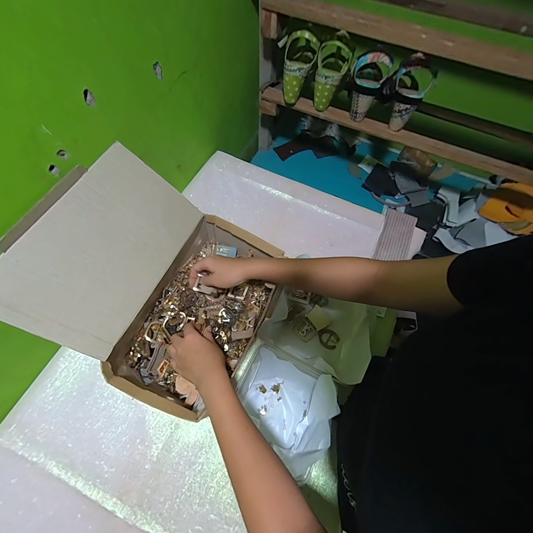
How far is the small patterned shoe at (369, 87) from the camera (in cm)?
61.6
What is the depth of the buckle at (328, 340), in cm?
54.2
